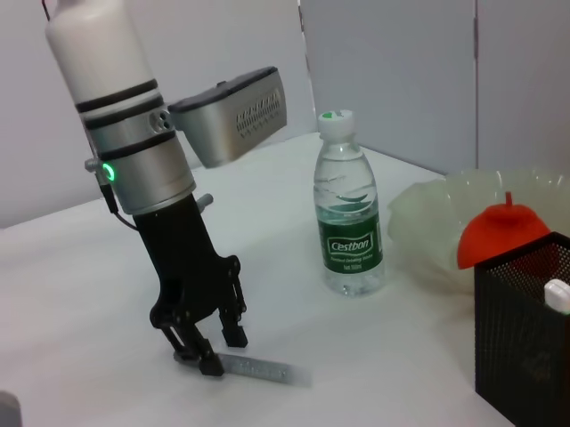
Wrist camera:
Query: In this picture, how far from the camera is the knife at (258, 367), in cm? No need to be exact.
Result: ~45 cm
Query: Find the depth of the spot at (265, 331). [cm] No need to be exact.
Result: ~50 cm
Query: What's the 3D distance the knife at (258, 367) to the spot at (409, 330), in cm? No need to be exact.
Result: ~14 cm
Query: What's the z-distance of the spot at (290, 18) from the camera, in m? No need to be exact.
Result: ~0.96 m
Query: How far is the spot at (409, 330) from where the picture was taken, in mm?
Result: ~474 mm
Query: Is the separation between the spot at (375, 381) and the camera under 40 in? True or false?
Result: True
